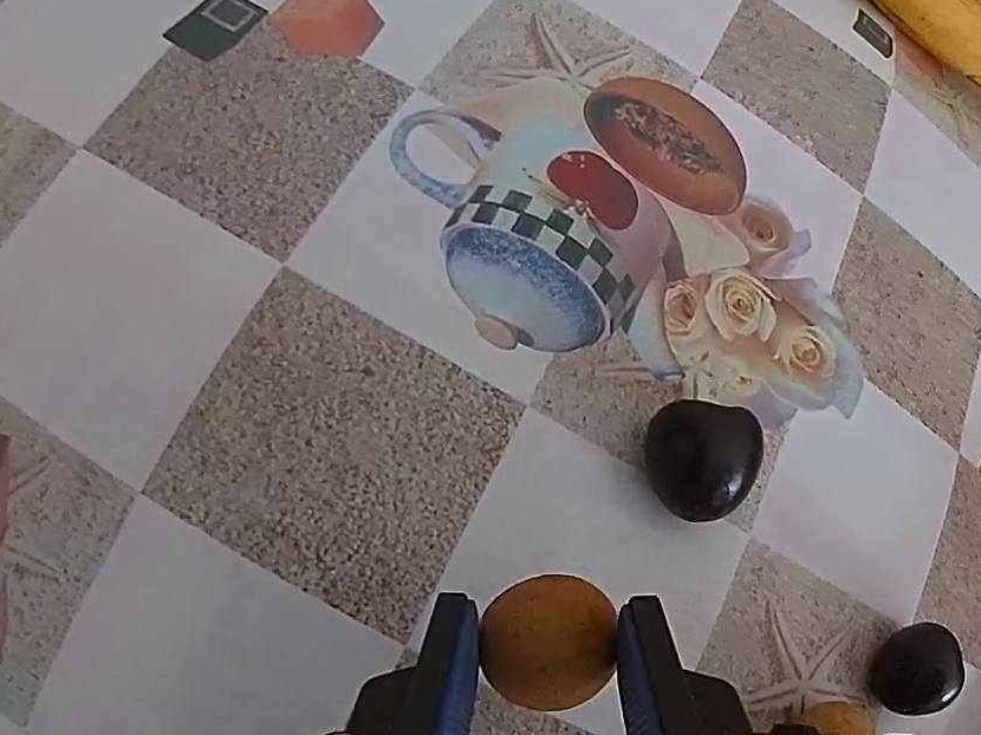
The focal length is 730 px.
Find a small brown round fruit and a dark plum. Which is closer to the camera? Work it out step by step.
Small brown round fruit: at (551, 644), depth ≈ 12.3 cm
Dark plum: at (701, 461), depth ≈ 15.9 cm
Depths: 12.3 < 15.9
Closer: small brown round fruit
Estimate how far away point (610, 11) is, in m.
0.203
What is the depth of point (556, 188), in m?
0.183
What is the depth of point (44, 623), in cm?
12.5
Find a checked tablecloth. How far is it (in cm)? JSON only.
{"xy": [314, 408], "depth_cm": 15.4}
